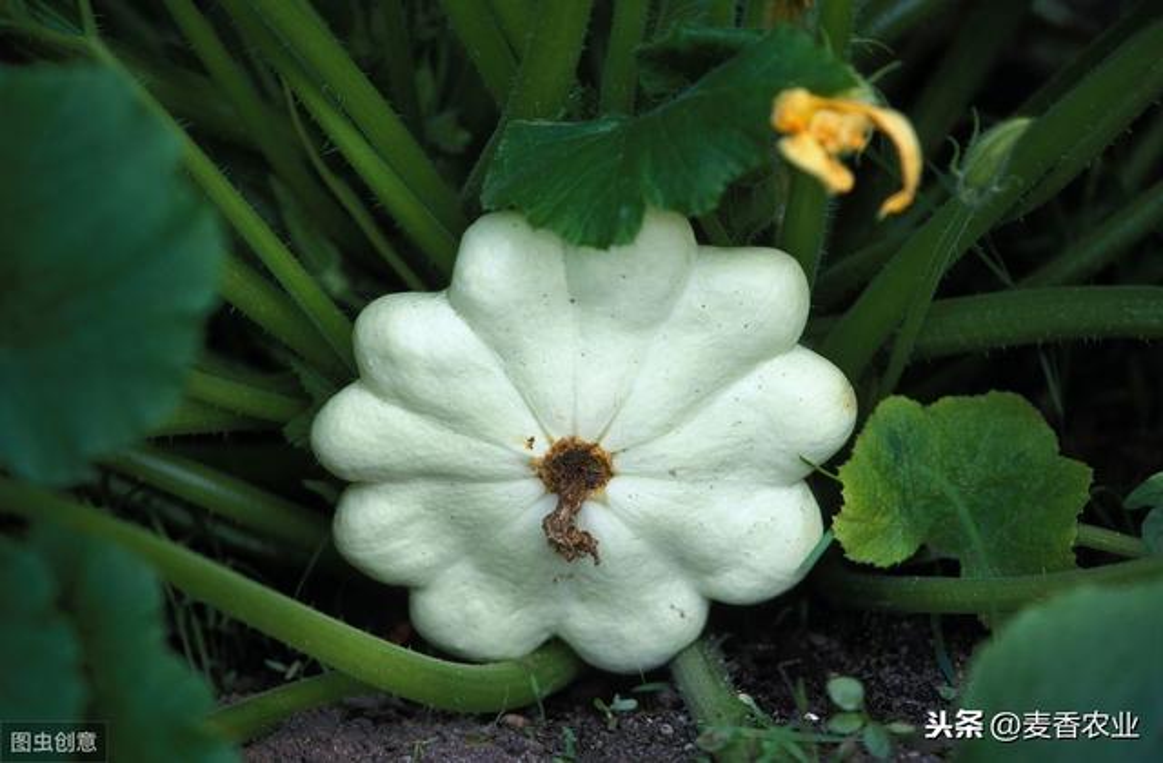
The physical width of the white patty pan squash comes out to 17cm.
